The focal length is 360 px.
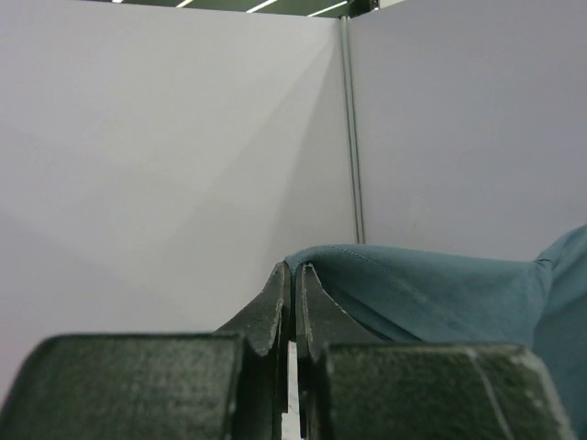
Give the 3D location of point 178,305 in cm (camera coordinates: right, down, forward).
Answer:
(-29.7, 20.8, 88.4)

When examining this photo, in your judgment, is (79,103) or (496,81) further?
(496,81)

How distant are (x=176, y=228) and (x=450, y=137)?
76.6 centimetres

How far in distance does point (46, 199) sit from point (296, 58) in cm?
72.6

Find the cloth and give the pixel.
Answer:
(431, 293)

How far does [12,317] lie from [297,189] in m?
0.738

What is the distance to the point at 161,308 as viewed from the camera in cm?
85.7

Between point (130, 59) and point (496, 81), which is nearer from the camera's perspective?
point (130, 59)

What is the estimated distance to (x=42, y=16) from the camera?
0.625m

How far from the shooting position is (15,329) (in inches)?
26.07

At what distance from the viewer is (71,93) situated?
2.194ft

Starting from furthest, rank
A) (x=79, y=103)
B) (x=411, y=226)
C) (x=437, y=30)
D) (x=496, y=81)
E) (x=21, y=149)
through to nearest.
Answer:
(x=411, y=226), (x=437, y=30), (x=496, y=81), (x=79, y=103), (x=21, y=149)

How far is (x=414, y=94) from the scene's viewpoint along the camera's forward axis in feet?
3.398

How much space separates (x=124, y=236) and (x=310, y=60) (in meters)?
0.713

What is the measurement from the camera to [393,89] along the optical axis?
107.7cm

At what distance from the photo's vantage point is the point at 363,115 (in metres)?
1.174

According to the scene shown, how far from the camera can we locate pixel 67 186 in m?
0.684

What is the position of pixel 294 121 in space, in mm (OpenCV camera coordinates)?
(-11, -293, 1051)
